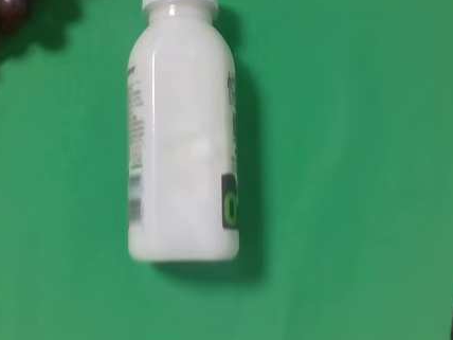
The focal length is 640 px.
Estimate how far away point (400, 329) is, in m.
0.343
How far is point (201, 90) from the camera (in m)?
0.313
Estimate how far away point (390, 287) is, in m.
0.347
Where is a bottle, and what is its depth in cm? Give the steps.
Position in the image: (183, 199)
Edge pixels: (128, 115), (235, 113)
Size in the image = √((235 − 128)² + (115 − 113)²) = 107 px
Physical size ≈ 5.4 cm
Depth = focal length × physical size ÷ size in the image = 640 × 5.4 ÷ 107 = 32.3 cm
